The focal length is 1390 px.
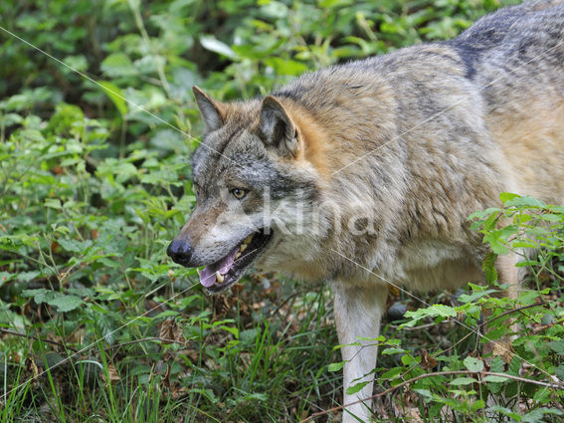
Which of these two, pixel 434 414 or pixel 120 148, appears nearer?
pixel 434 414

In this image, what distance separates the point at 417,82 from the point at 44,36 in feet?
31.6

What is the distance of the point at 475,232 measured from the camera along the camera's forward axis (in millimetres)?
7901

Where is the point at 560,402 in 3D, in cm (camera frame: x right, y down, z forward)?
(127, 87, 632)

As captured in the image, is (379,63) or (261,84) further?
(261,84)

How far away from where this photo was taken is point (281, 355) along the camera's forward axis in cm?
896

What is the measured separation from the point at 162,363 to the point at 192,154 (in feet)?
4.41

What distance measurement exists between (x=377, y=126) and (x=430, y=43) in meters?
1.54

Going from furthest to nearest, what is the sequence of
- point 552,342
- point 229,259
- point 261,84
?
point 261,84 > point 229,259 > point 552,342

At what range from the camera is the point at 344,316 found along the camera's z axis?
339 inches

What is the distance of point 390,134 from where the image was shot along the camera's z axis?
26.3 ft

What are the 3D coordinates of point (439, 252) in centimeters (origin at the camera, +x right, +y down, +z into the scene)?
(92, 24, 814)

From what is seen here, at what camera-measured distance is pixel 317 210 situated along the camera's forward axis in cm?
780

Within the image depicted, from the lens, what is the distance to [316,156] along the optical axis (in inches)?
306

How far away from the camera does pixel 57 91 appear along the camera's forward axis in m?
17.9

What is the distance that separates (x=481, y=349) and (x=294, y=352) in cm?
125

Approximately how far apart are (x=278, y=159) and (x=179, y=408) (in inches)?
68.9

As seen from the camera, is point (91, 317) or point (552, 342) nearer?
point (552, 342)

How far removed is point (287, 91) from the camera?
8.88m

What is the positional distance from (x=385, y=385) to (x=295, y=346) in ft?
2.09

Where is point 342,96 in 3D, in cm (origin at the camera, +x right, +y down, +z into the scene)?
(36, -69, 833)

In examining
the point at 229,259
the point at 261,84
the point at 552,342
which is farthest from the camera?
the point at 261,84

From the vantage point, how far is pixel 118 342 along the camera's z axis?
874cm
